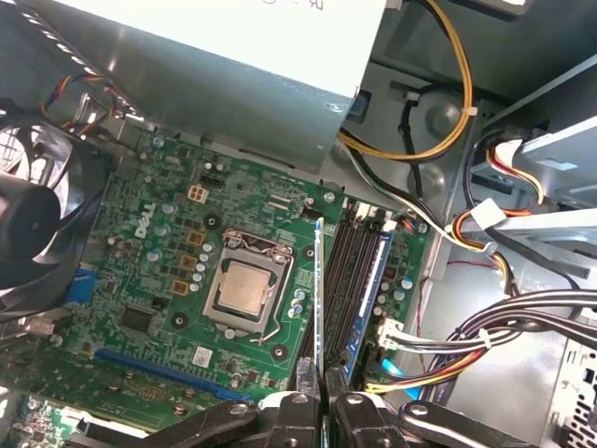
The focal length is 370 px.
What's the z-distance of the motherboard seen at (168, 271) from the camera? 266 mm
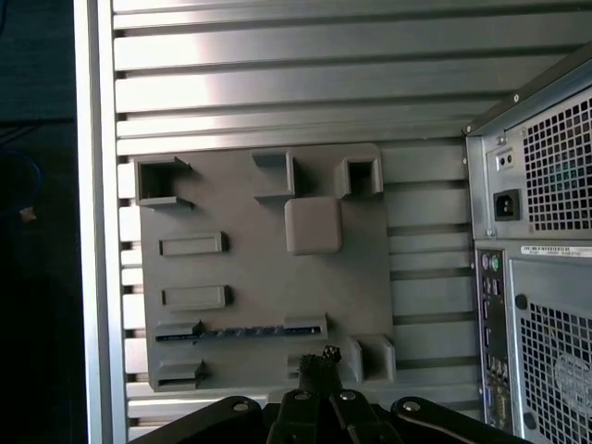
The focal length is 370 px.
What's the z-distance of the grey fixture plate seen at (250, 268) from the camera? 321 mm
